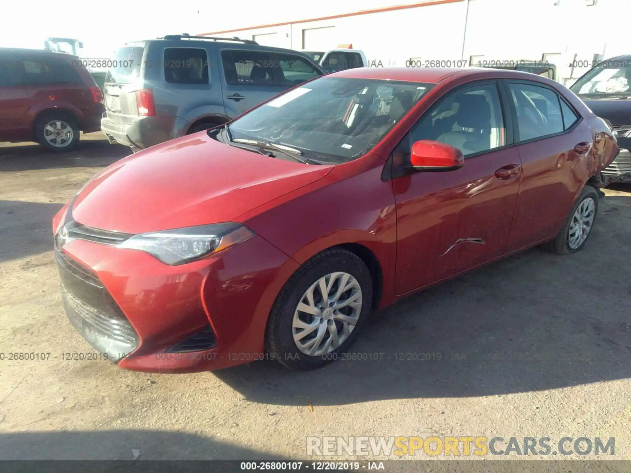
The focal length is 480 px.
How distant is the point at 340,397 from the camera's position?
101 inches

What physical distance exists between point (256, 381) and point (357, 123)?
1713 millimetres

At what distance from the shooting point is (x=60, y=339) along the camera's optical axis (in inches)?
118

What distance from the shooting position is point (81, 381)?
8.66 ft

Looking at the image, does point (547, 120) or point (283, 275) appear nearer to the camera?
point (283, 275)

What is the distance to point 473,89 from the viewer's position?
3.34 metres

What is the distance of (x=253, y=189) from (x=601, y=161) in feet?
11.6

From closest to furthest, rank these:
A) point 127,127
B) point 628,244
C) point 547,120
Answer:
point 547,120
point 628,244
point 127,127

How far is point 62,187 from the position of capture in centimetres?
652

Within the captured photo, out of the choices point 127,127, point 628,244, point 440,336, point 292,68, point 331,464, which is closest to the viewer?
point 331,464

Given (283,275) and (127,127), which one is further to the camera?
(127,127)

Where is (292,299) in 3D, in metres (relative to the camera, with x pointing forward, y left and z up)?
(2.44, 0.12, -0.32)

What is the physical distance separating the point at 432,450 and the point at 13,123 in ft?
28.9

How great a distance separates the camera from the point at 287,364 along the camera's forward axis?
2598mm

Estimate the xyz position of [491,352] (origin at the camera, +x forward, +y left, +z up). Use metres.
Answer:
(3.01, -1.11, -0.73)

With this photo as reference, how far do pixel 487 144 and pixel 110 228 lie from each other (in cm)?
246

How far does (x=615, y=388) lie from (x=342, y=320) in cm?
159

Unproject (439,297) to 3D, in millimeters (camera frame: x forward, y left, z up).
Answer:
(3664, -948, -465)

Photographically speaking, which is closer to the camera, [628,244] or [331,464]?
[331,464]

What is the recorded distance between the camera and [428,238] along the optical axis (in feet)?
9.78

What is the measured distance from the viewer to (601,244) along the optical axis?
481cm

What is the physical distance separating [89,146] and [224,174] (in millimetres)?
8515

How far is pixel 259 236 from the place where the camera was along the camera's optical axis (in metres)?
2.27
